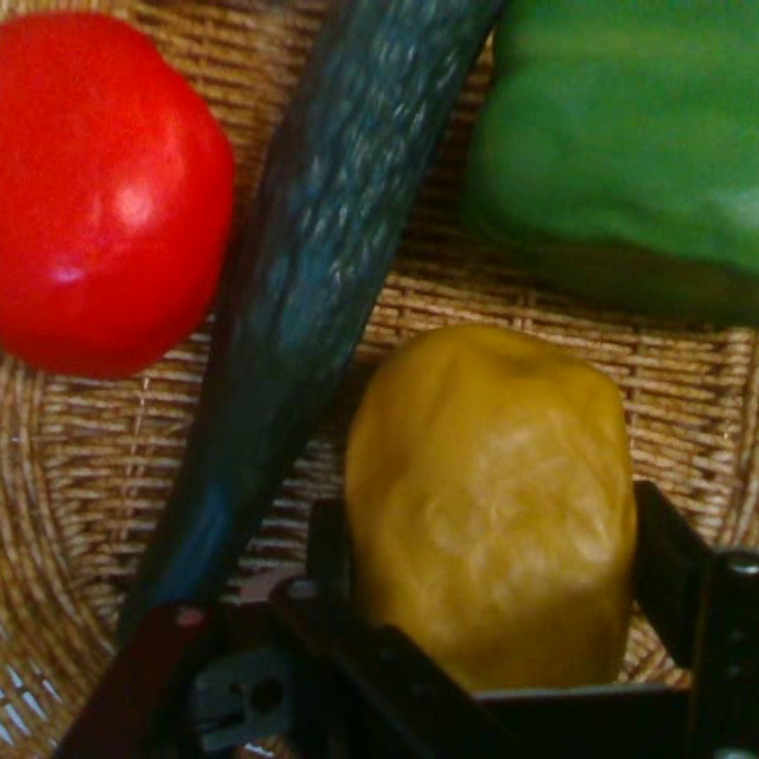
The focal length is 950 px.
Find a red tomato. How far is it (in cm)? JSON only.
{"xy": [65, 192], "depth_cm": 18.7}
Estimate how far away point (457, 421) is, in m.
0.162
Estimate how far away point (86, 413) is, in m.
0.236
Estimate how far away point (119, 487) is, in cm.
23.4
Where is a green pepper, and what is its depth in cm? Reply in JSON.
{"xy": [655, 146], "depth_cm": 17.1}
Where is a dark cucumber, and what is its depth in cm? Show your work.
Pixel: (304, 286)
Opposite edges: (231, 279), (360, 335)
Apparent size = √((360 − 231)² + (335 − 279)²) = 141 px
True size ≈ 2.9 cm
Depth = focal length × true size ÷ apparent size = 950 × 2.9 ÷ 141 = 19.5 cm
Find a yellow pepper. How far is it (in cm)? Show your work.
Pixel: (494, 495)
Opposite edges: (345, 506), (636, 506)
Apparent size = 636 − 345 = 291 px
True size ≈ 5.0 cm
Depth = focal length × true size ÷ apparent size = 950 × 5.0 ÷ 291 = 16.3 cm
